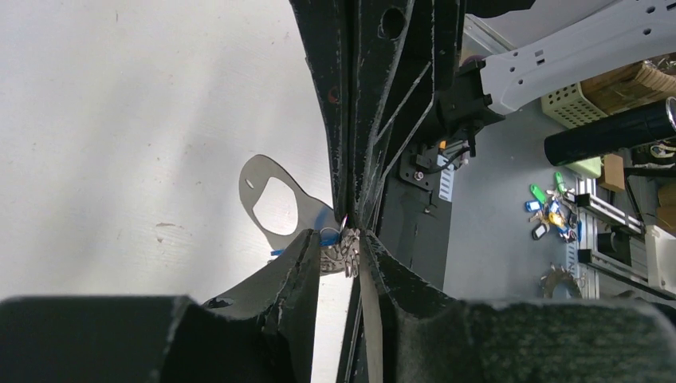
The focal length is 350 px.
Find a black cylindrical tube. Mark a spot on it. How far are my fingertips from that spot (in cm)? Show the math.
Where the fingertips would meet: at (338, 237), depth ≈ 14.9 cm
Black cylindrical tube: at (644, 125), depth ≈ 60.3 cm
Forward = object depth − fingertip depth = 60.3 − 14.9 = 45.4 cm
Right of the fingertips ≈ 53.4 cm
Down from the fingertips ≈ -14.0 cm
Straight-line distance = √(forward² + right² + down²) = √(45.4² + 53.4² + (-14.0)²) = 71.5 cm
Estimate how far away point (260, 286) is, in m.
0.084
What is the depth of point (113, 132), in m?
0.349
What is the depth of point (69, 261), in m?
0.313
